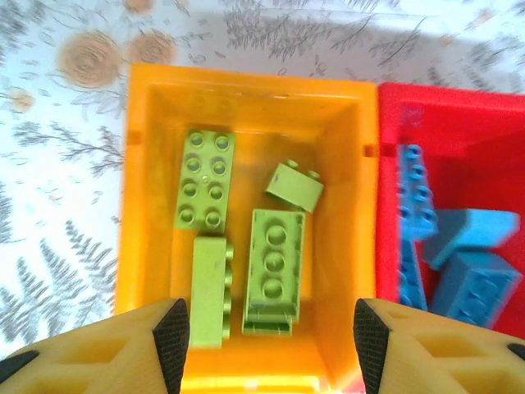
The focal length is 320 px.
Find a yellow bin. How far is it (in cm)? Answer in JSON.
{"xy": [317, 123], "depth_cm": 19.6}
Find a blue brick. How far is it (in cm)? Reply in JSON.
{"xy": [478, 282], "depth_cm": 19.7}
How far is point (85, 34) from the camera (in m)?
0.22
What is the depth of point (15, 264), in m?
0.20
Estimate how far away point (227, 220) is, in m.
0.22
